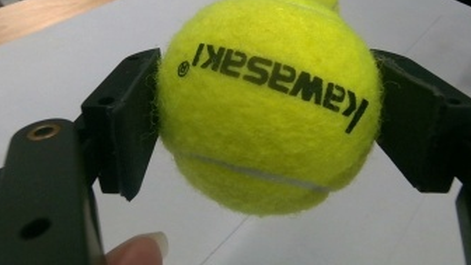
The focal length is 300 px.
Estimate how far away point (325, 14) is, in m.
0.087
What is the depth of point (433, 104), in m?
0.078
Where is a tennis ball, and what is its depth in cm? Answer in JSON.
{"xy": [269, 79], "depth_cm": 7.7}
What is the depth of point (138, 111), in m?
0.085
